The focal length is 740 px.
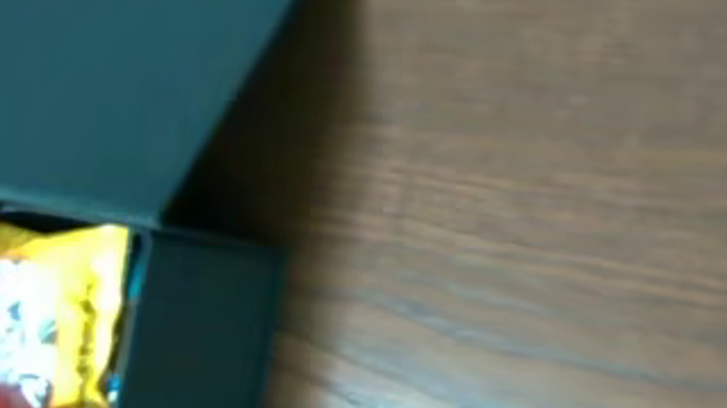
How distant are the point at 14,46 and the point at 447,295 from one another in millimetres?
230

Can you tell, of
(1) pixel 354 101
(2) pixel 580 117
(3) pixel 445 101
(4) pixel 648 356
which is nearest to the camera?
(4) pixel 648 356

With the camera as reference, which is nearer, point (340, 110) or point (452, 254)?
point (452, 254)

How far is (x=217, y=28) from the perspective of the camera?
312 millimetres

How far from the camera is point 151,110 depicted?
11.60 inches

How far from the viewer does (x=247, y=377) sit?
31.8 cm

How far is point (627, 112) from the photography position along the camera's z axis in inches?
10.61

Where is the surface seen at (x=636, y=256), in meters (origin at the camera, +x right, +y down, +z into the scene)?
(0.100, 0.019, 0.260)

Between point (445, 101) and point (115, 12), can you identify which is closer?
point (445, 101)

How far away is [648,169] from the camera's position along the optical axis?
26.3 centimetres

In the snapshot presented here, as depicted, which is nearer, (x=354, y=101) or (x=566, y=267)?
(x=566, y=267)

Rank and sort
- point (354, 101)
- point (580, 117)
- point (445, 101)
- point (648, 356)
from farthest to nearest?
point (354, 101)
point (445, 101)
point (580, 117)
point (648, 356)

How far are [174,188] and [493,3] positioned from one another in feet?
0.480

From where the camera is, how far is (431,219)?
301 millimetres

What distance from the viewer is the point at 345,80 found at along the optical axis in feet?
1.084

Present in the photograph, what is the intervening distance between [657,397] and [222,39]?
216mm

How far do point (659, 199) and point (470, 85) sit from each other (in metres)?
0.089

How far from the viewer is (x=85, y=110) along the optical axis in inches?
12.16

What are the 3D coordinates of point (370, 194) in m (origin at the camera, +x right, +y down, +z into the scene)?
(0.004, -0.004, 0.316)

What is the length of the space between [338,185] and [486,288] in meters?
0.081

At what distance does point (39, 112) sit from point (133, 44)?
0.153 ft

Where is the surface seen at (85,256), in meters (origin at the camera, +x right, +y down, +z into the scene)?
(-0.109, 0.021, 0.308)

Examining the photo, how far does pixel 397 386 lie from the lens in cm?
29.7
